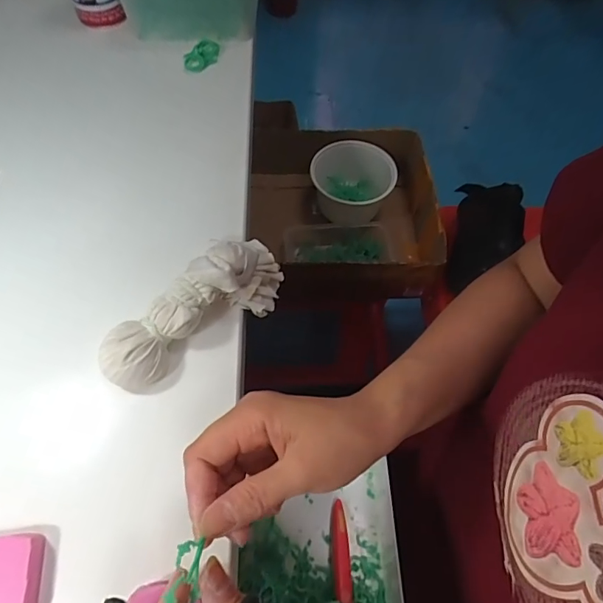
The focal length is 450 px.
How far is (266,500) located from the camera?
0.741 feet

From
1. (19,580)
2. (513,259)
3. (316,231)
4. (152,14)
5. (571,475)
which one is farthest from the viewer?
(316,231)

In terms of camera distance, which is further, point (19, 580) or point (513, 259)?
point (513, 259)

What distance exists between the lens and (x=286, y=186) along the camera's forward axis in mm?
809

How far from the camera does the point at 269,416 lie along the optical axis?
0.792 ft

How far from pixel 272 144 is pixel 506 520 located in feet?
2.163

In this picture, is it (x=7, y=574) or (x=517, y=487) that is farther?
(x=7, y=574)

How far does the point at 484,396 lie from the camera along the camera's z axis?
311 millimetres

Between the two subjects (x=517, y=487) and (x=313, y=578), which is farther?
(x=313, y=578)

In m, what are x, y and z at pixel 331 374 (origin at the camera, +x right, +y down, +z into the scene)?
(0.067, 0.165, 1.009)

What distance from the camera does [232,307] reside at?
38.5cm

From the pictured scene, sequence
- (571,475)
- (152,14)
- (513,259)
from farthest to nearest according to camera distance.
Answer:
(152,14), (513,259), (571,475)

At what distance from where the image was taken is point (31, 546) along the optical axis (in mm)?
285

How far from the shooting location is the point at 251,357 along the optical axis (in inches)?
37.70

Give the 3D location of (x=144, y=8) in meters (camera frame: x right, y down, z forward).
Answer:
(-0.192, -0.359, 0.549)

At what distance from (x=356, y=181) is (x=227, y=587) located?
0.688 metres

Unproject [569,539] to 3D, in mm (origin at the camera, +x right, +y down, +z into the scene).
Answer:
(124, 110, 207)

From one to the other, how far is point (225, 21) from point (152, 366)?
46.8 cm

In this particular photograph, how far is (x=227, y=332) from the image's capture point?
377 mm

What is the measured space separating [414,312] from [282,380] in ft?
1.093

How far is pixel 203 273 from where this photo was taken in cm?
34.4

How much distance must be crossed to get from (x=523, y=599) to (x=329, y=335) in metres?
0.781

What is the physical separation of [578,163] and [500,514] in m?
0.237
